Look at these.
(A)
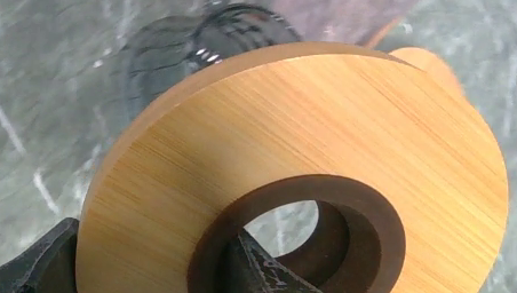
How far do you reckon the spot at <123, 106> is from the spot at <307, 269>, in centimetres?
20.1
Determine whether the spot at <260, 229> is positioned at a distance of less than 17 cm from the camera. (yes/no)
no
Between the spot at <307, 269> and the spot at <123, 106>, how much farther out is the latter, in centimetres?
15.9
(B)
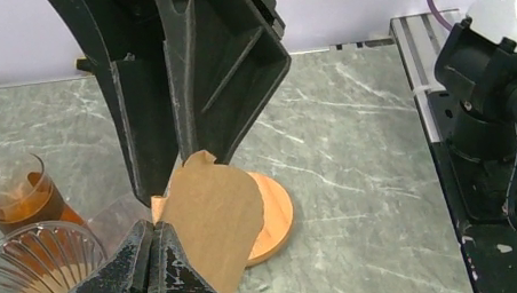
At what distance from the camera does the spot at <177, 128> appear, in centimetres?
19.2
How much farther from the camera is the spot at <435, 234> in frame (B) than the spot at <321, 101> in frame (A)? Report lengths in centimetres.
39.7
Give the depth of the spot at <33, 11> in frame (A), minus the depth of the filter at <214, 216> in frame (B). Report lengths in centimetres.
11.2
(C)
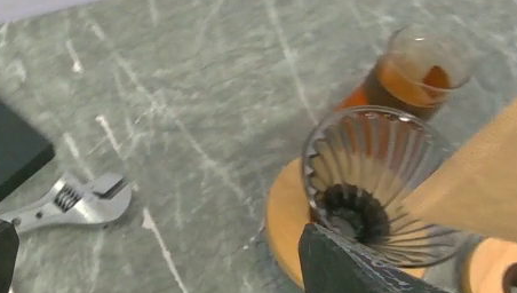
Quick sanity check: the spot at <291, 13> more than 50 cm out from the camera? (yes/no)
yes
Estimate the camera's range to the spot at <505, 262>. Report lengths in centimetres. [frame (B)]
48.5
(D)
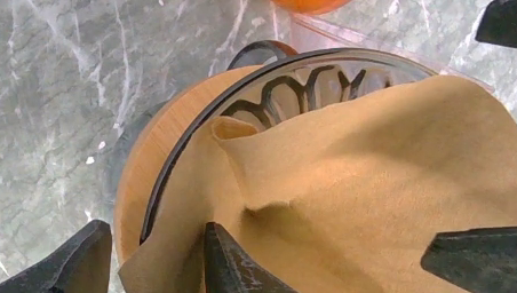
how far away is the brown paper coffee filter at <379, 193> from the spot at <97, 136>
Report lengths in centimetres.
16.8
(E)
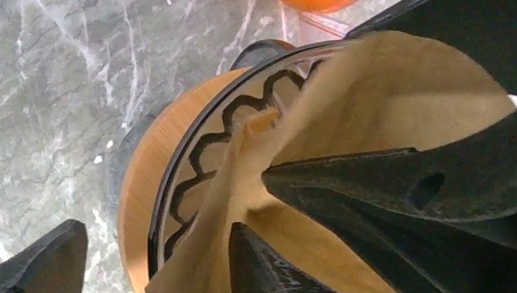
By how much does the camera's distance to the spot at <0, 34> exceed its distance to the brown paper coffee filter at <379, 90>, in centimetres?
9.6
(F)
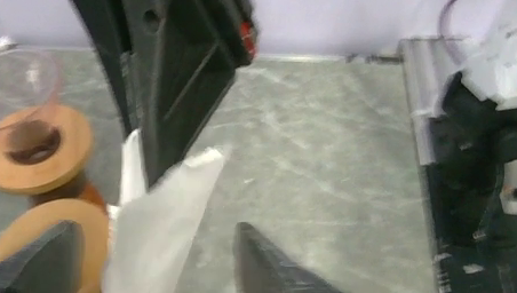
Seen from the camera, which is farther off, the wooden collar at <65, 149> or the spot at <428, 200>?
spot at <428, 200>
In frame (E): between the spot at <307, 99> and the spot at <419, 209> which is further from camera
spot at <307, 99>
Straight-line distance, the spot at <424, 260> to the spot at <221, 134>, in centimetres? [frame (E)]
6.1
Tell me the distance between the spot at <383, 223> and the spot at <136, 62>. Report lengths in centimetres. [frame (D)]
17.3
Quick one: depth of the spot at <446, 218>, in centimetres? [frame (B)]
52.7
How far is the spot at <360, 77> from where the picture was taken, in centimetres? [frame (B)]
71.1
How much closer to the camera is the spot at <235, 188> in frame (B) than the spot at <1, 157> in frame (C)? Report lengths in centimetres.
21.8
